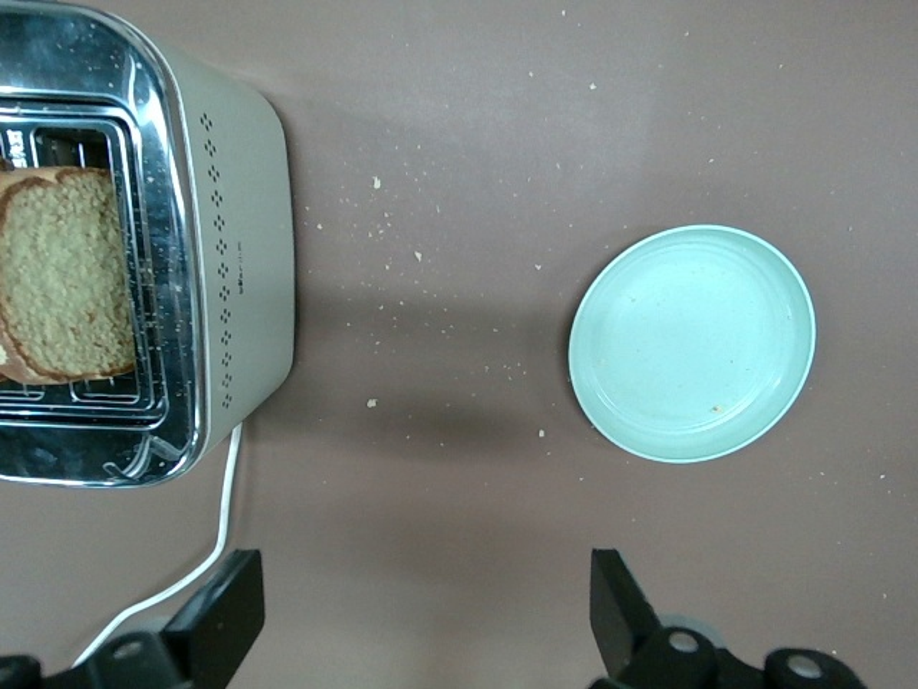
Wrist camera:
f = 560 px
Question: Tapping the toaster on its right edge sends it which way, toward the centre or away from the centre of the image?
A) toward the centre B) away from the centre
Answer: B

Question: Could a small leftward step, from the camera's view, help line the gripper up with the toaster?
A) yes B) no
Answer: A

